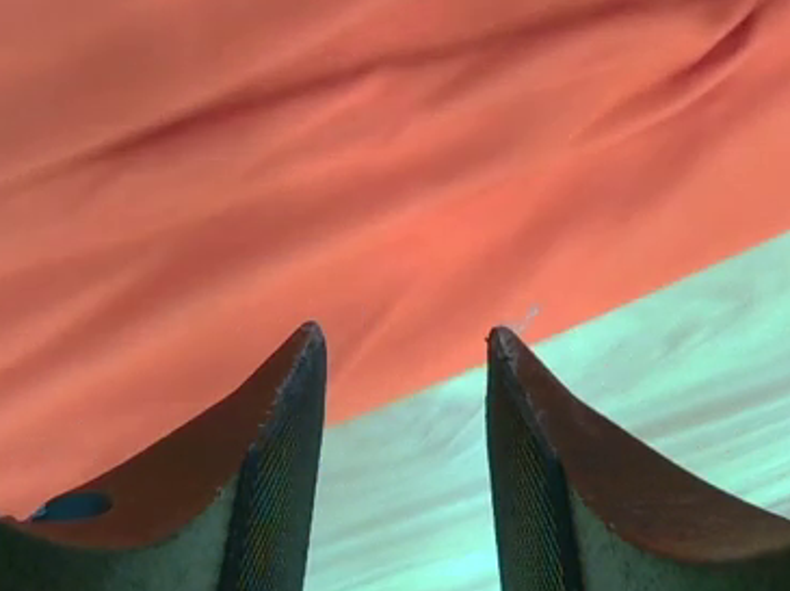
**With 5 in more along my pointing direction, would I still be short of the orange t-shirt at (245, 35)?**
No

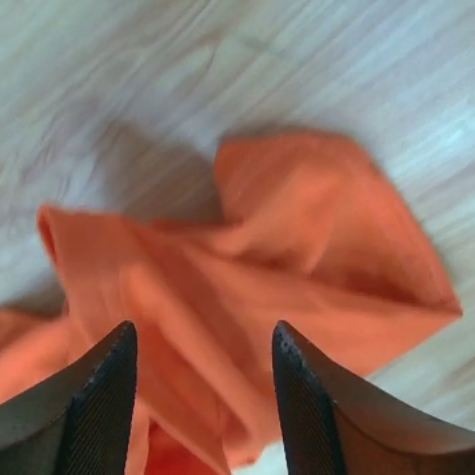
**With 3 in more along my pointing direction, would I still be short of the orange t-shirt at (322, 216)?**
No

